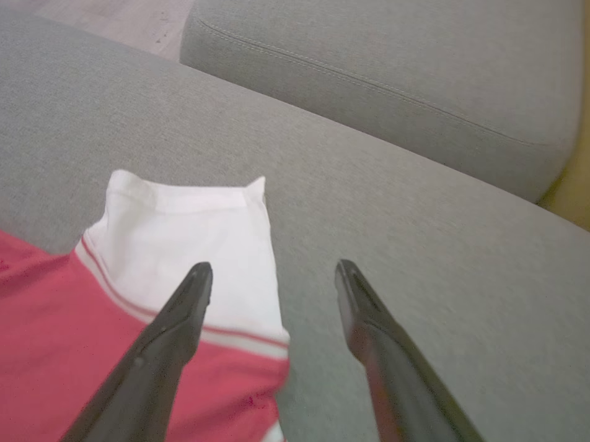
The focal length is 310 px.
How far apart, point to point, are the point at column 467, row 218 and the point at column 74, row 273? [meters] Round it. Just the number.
0.32

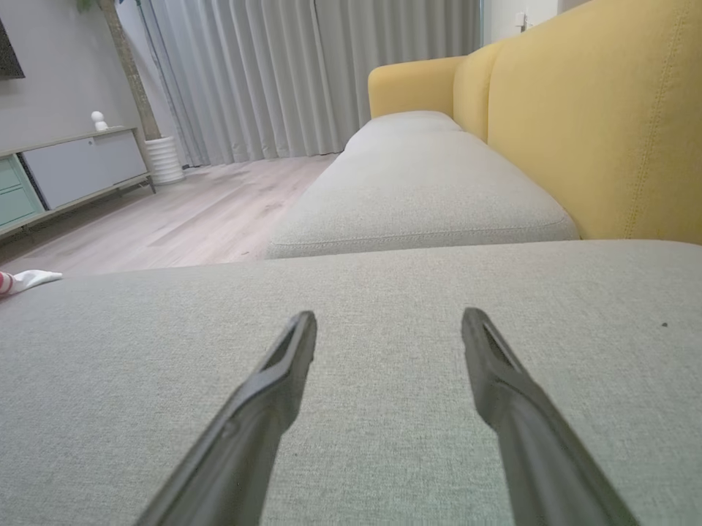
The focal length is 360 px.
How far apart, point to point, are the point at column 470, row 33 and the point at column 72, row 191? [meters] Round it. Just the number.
3.26

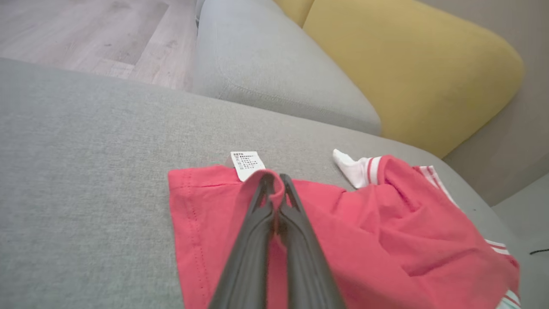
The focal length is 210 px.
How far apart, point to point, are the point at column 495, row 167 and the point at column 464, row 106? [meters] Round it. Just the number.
0.27

